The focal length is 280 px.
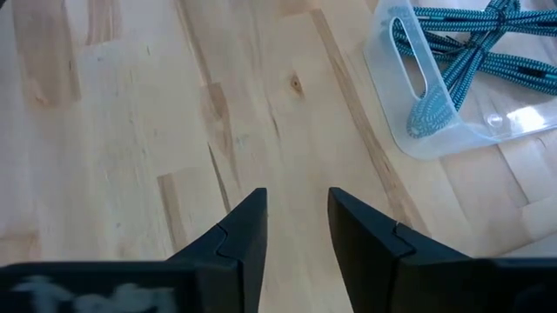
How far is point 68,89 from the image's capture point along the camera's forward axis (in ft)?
0.743

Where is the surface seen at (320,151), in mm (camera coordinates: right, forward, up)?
(35, 226, 3)

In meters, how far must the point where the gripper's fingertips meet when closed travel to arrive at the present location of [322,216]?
0.111

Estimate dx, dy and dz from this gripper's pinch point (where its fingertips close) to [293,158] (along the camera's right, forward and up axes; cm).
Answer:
(0.2, 11.4, 1.6)

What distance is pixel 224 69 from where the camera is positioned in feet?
0.782

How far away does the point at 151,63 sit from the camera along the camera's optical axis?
23.6 cm

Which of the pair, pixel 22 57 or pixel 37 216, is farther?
pixel 22 57

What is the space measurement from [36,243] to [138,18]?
19.5cm

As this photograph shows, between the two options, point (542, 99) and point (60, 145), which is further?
point (542, 99)

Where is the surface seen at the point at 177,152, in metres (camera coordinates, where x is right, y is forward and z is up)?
(-0.077, 0.219, 0.002)

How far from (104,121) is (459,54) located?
287mm

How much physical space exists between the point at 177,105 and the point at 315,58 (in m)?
0.123

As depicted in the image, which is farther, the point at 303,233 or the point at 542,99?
the point at 542,99

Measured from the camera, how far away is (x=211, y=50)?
24.2 centimetres

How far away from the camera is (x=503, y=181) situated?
22.8 centimetres

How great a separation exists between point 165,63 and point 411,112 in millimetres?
197

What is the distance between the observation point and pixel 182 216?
8.18 inches

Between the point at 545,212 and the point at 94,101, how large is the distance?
0.373 m

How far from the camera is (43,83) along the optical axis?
22.7cm

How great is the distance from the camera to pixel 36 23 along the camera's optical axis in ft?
0.786

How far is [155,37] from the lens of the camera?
24.2 cm

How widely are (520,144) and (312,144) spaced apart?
17.7 centimetres

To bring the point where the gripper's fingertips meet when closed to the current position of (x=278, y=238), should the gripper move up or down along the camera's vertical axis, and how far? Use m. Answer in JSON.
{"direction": "down", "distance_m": 0.043}

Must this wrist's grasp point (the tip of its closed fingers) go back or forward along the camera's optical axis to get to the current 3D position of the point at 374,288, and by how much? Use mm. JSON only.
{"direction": "back", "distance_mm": 38}

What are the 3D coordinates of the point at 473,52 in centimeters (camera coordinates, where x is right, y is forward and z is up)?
(15.7, 22.3, 8.2)
